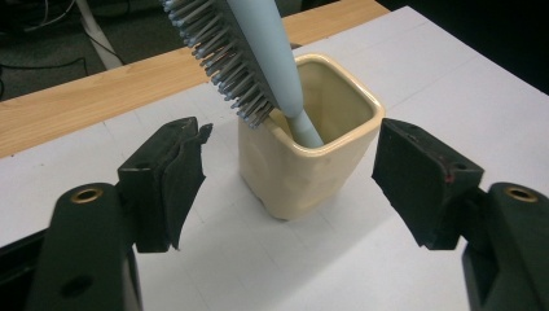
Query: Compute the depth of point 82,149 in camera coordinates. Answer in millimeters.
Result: approximately 266 millimeters
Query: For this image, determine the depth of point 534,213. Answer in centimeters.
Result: approximately 6.3 centimeters
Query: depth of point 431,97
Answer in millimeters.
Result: approximately 371 millimeters
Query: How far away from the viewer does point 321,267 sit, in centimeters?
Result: approximately 23.2 centimeters
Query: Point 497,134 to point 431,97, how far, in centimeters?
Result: approximately 8.9 centimeters
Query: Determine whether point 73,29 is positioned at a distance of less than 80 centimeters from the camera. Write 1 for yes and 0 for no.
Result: 0
